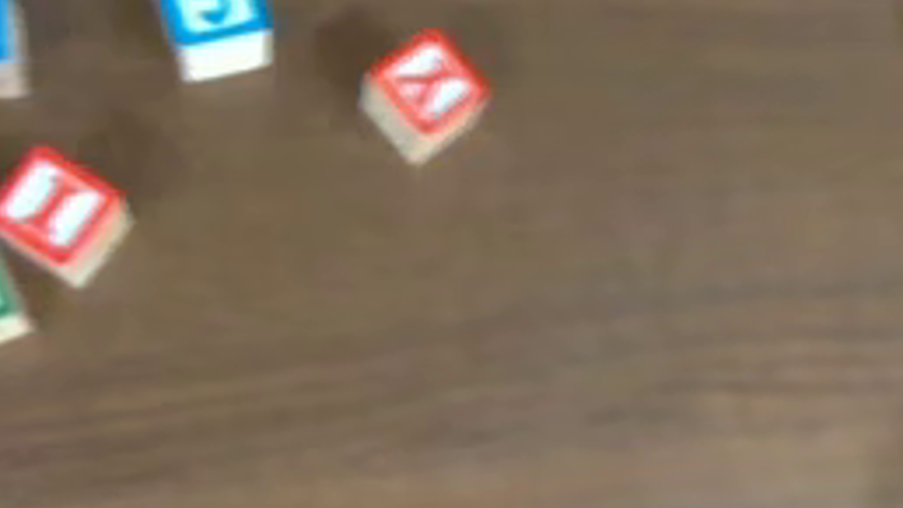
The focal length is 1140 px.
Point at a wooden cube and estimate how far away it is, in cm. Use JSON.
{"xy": [425, 96], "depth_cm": 39.9}
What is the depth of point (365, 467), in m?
0.408
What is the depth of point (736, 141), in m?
0.466
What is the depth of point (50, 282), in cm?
38.4
